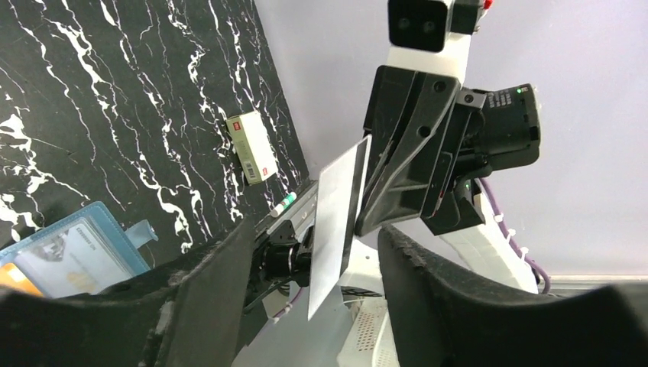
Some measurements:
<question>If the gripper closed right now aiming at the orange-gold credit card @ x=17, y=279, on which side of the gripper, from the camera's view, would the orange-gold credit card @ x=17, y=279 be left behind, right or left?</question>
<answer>left</answer>
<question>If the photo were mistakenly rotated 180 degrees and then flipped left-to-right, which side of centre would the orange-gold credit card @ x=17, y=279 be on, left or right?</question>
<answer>left</answer>
